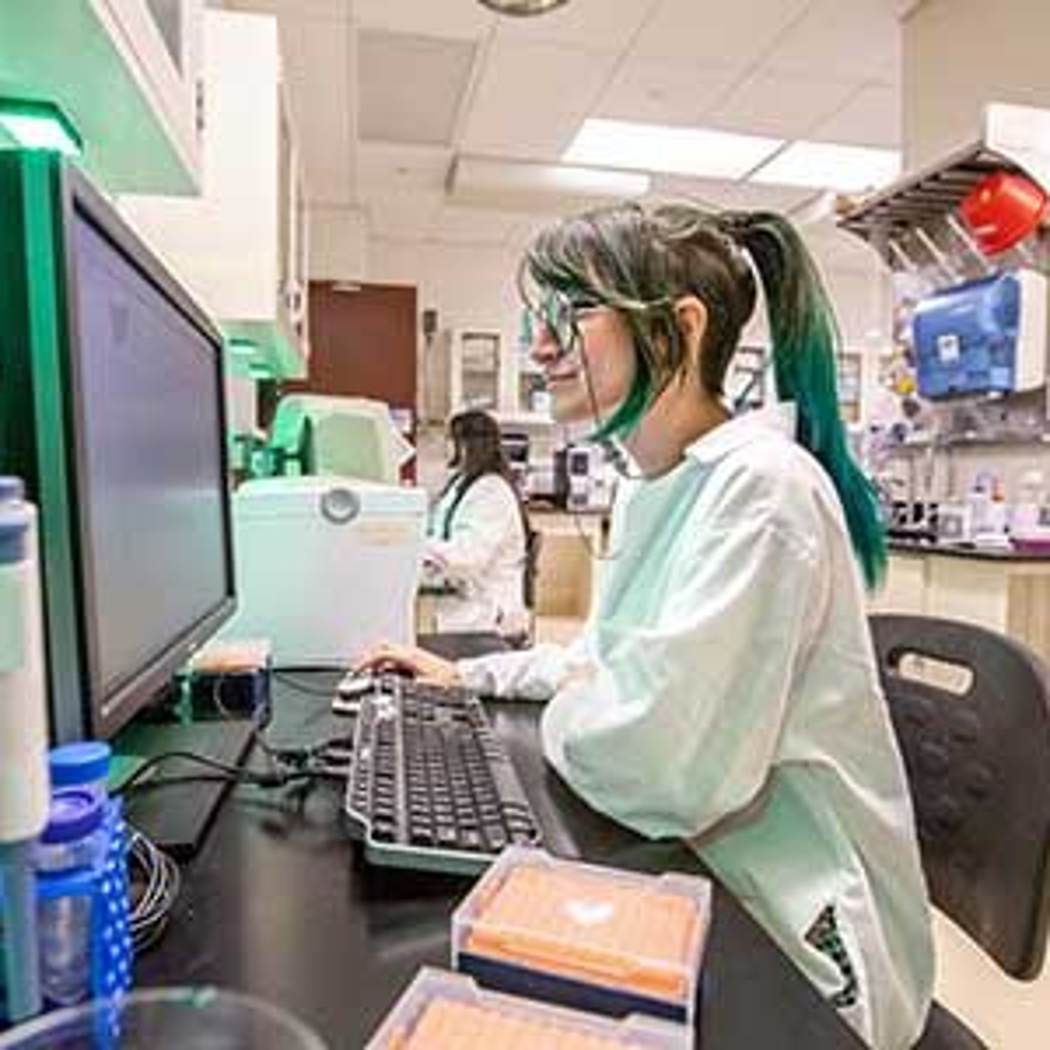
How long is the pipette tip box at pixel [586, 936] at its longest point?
125 millimeters or so.
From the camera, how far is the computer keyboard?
766 millimeters.
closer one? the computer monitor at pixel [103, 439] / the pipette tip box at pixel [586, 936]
the pipette tip box
